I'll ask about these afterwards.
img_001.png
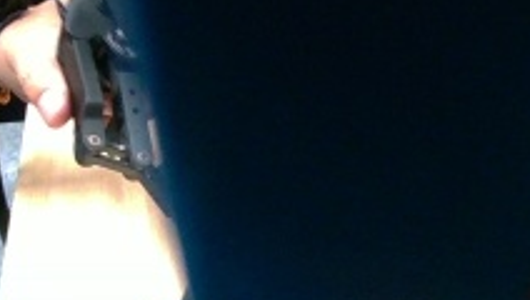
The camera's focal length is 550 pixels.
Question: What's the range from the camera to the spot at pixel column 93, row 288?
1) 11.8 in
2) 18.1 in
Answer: 1

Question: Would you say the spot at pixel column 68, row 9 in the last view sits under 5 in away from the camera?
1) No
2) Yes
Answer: 1

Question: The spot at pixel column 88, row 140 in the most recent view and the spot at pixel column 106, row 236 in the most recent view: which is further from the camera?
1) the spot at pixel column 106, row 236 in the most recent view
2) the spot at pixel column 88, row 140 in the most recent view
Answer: 1

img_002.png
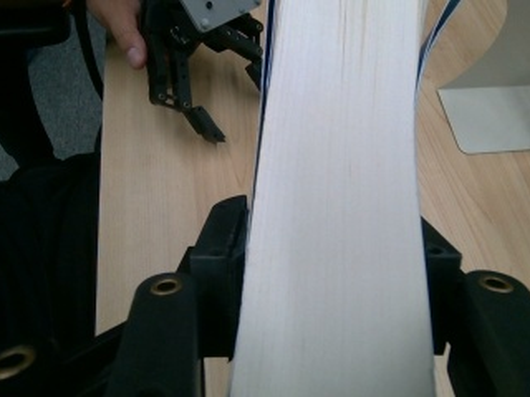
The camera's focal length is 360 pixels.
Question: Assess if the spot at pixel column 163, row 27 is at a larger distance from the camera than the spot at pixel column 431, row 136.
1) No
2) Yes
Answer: 1

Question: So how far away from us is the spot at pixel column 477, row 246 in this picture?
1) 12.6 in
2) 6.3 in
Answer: 1

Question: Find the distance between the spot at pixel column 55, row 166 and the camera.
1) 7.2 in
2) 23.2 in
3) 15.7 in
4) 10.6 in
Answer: 3

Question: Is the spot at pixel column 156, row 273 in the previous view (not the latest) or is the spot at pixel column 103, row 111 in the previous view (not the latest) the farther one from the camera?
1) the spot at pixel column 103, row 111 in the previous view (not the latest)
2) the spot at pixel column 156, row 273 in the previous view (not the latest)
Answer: 2

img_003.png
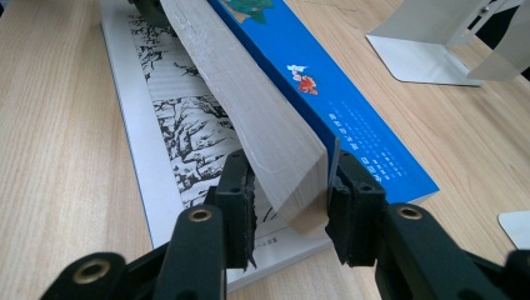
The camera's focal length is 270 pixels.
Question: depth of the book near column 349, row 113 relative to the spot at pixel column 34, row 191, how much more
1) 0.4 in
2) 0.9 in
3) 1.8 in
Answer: 3

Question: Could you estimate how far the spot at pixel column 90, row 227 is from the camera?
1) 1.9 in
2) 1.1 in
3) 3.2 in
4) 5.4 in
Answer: 4

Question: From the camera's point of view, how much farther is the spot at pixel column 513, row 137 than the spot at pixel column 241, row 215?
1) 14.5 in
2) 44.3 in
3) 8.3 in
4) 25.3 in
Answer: 3

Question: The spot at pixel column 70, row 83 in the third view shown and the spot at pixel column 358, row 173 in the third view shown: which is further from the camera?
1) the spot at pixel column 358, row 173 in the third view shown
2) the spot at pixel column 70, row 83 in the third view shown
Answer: 2

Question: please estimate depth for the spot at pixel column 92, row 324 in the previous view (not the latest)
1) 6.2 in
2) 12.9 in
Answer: 2

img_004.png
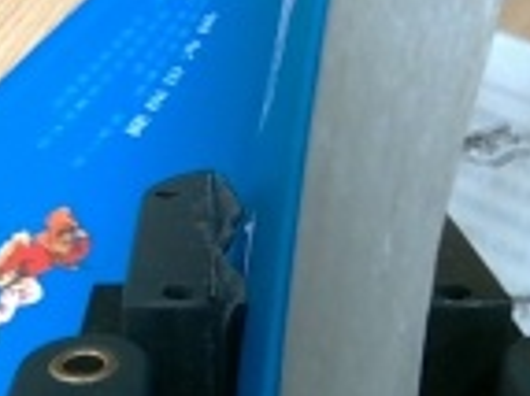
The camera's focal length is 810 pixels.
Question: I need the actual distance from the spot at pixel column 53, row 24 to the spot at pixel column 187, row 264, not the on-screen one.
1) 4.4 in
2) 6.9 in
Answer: 2

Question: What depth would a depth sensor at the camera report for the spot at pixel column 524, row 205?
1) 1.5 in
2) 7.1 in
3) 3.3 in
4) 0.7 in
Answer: 2

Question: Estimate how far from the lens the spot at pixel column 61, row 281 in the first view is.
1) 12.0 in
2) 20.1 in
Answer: 1

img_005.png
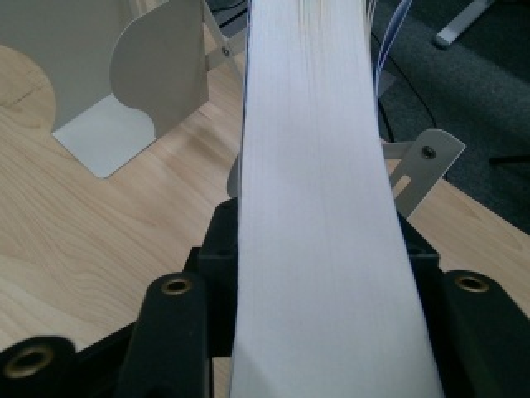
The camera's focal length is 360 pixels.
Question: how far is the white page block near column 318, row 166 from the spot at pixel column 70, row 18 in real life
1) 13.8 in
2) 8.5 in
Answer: 1

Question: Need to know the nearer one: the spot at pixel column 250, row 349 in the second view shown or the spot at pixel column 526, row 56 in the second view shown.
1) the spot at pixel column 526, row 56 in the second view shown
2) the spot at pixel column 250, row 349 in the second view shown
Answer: 2

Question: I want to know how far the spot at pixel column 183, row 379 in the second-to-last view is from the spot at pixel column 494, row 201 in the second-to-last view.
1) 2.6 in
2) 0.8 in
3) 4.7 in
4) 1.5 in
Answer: 3

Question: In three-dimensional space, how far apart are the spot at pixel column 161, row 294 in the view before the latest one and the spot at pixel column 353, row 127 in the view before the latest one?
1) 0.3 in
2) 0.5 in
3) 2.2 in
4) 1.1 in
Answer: 4

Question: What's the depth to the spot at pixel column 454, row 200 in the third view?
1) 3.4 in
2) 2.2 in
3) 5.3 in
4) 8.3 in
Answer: 4

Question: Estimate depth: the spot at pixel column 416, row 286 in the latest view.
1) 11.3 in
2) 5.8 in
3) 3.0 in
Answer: 3

